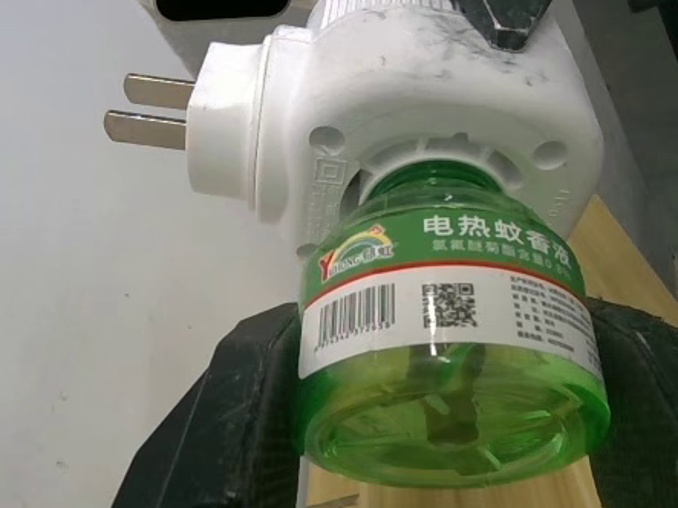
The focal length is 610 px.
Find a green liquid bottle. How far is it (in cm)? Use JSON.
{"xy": [450, 371], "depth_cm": 6.5}
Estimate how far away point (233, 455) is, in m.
0.061
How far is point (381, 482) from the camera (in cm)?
8.7
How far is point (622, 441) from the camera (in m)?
0.075
